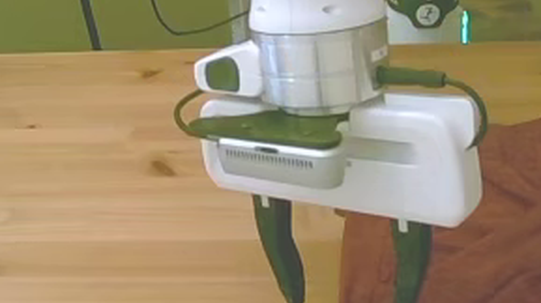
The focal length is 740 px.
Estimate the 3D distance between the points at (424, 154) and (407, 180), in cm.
2.3
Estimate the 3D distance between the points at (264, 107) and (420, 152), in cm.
11.1
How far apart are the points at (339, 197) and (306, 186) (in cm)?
2.6
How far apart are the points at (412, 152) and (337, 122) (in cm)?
5.1
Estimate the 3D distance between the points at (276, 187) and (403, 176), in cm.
10.2
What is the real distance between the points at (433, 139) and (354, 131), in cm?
5.5
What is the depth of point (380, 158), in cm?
46.0
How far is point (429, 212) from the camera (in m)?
0.45
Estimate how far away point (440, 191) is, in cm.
44.3
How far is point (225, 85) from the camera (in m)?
0.49
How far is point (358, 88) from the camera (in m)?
0.45
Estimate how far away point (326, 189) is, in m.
0.49
